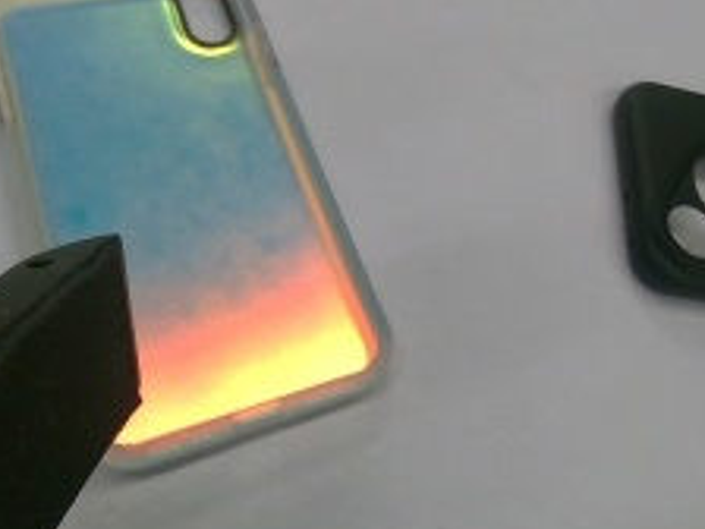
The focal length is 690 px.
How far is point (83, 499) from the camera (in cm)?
14.5
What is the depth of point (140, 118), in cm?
19.0
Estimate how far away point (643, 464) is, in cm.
17.8
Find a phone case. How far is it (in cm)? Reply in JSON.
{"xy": [155, 136], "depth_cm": 18.8}
